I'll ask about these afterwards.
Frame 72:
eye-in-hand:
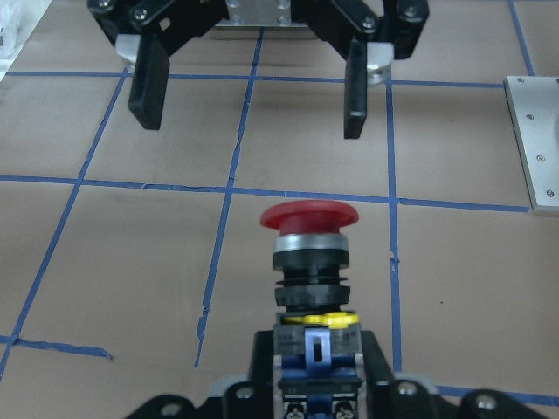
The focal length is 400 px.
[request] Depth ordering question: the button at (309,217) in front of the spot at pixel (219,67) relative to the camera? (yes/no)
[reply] Yes.
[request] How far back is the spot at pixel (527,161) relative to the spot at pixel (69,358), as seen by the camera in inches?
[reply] 3.7
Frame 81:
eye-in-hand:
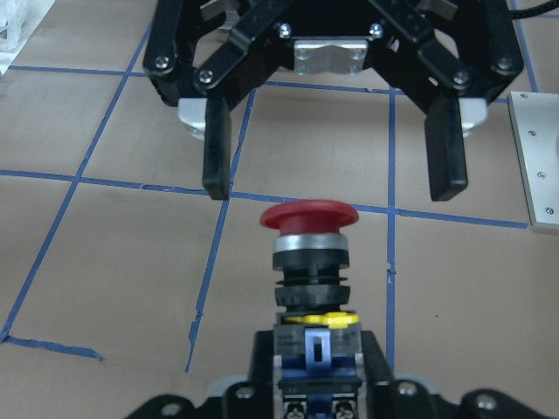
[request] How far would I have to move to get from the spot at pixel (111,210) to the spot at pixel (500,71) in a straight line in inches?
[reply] 21.8
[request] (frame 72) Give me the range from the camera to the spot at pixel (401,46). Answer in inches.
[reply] 7.0
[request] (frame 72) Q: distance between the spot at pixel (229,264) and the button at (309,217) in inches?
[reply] 16.4
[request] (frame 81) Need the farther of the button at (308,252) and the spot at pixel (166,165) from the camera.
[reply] spot at pixel (166,165)
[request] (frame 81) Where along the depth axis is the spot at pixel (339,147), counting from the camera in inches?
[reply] 25.2
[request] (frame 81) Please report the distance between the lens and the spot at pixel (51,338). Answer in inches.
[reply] 19.8
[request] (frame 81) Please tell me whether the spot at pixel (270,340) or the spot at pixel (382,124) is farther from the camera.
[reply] spot at pixel (382,124)
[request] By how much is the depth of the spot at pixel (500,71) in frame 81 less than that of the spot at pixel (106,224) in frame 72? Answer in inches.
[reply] 16.9
